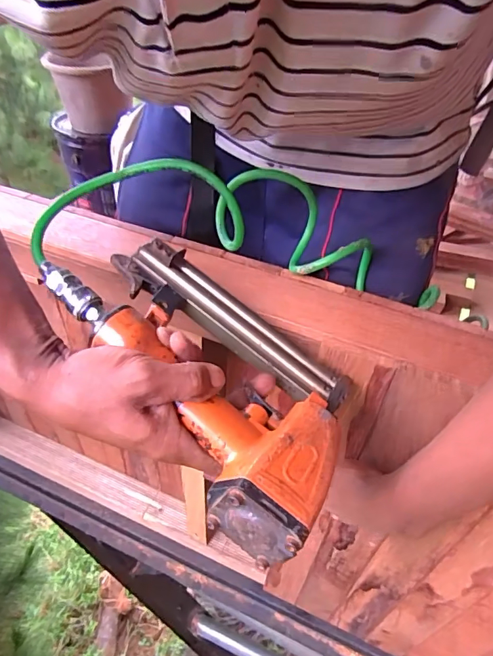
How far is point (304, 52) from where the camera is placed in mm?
248

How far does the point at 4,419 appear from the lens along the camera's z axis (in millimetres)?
1008

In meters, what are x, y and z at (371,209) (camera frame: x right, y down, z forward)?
(0.124, -0.113, 0.472)

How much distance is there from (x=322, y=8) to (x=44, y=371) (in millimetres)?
238

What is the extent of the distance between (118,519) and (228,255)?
682mm

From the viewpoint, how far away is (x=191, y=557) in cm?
84.0

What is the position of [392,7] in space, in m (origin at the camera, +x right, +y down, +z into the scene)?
(0.062, -0.133, 0.214)

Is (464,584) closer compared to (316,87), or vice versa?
(316,87)

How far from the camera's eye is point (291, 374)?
1.195 feet

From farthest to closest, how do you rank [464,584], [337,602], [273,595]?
[273,595]
[337,602]
[464,584]

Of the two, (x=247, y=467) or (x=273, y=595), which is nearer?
(x=247, y=467)

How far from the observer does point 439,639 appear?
1.971 ft

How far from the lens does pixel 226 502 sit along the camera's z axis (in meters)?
0.26

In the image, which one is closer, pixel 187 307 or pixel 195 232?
pixel 187 307

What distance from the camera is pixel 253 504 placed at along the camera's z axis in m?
0.25

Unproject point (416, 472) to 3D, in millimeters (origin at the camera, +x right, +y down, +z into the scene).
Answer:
(122, 107, 313)

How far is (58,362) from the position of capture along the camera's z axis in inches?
11.17

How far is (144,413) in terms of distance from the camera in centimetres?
27.5

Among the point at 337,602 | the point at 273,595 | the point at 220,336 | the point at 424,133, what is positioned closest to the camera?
the point at 220,336

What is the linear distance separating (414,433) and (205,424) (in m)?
0.21

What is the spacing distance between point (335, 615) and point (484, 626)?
265 millimetres

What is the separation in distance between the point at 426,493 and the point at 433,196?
0.31m

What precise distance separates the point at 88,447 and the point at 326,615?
0.57m
